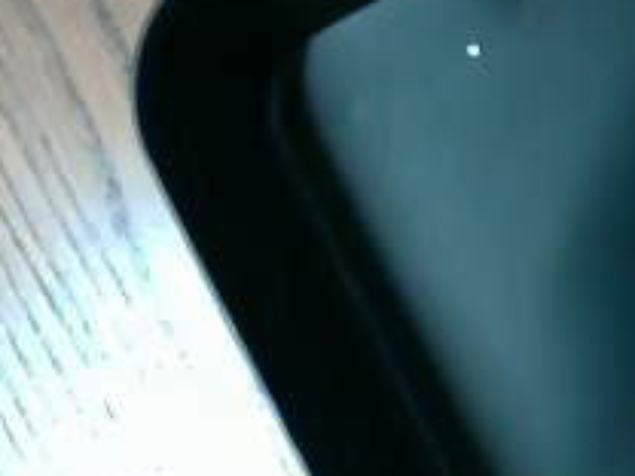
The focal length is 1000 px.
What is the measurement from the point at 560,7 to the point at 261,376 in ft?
0.289

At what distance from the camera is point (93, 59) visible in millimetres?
212

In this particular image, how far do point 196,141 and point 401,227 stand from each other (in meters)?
0.043

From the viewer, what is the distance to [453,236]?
0.194 metres

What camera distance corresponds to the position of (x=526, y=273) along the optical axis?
19.1cm

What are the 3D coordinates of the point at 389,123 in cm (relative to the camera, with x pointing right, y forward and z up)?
(1.5, 19.6, 2.2)

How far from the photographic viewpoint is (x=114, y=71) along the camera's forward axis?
0.211m

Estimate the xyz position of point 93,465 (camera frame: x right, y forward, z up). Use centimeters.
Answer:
(-4.6, 22.3, -4.8)

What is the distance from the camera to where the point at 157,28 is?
0.523ft

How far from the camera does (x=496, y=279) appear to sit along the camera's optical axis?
193mm

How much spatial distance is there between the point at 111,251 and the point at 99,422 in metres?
0.037

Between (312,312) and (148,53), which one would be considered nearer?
(148,53)

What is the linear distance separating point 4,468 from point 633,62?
15.7 centimetres

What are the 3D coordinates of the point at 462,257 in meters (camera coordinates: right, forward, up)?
(0.029, 0.194, -0.004)

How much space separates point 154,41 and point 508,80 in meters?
0.067

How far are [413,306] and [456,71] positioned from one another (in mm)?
47

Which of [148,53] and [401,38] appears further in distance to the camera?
[401,38]

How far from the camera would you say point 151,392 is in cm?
21.8

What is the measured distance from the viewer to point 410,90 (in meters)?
0.194

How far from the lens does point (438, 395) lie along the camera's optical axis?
0.198m
